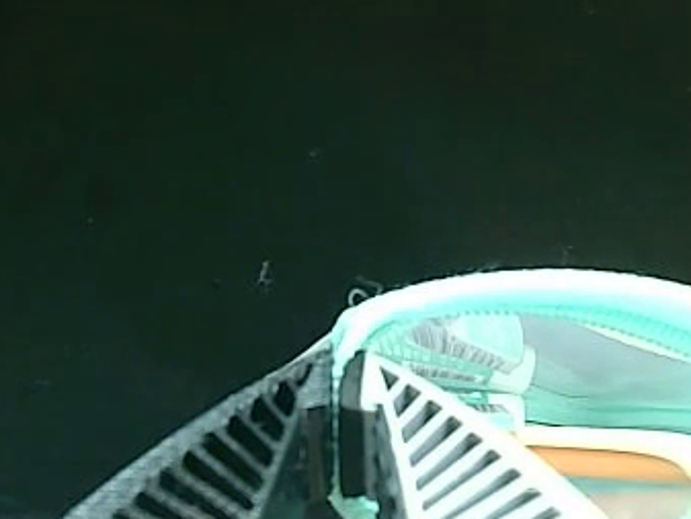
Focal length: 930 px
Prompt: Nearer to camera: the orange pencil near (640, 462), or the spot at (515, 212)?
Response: The orange pencil near (640, 462)

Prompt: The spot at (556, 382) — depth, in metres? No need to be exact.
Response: Approx. 0.19 m

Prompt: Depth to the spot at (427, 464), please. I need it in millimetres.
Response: Approx. 113 mm

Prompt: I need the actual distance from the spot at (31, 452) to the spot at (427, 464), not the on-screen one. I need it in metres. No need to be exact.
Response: Approx. 0.18 m

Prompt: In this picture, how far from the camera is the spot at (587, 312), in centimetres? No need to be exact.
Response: Approx. 17 cm

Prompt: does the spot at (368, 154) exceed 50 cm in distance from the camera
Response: No

